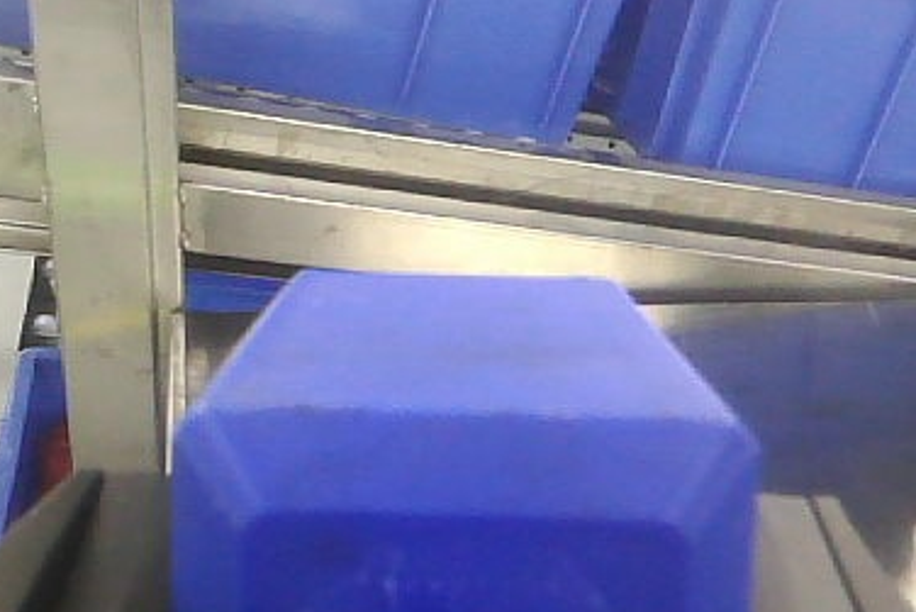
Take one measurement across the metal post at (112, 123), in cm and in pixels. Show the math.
Physical size ≈ 6.2 cm
Opposite edges: (42, 127), (173, 121)
Size in pixels = √((173 − 42)² + (127 − 121)²) = 131 px
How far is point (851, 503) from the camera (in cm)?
55.6
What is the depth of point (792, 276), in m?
0.74
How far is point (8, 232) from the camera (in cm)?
65.4
